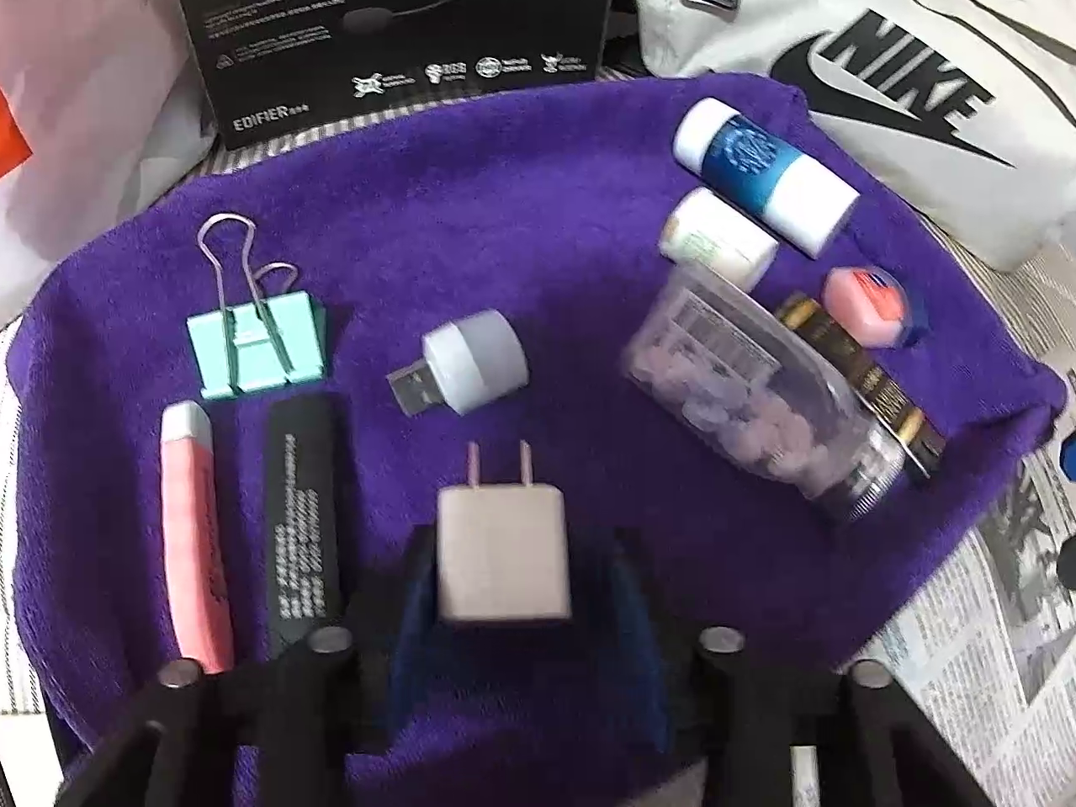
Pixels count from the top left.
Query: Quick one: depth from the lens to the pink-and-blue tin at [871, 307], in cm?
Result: 15.1
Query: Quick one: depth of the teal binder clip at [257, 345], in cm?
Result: 13.8
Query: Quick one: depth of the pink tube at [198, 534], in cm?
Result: 11.0
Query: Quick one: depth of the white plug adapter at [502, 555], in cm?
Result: 10.3
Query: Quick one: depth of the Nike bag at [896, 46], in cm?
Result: 15.7
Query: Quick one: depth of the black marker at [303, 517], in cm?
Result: 11.7
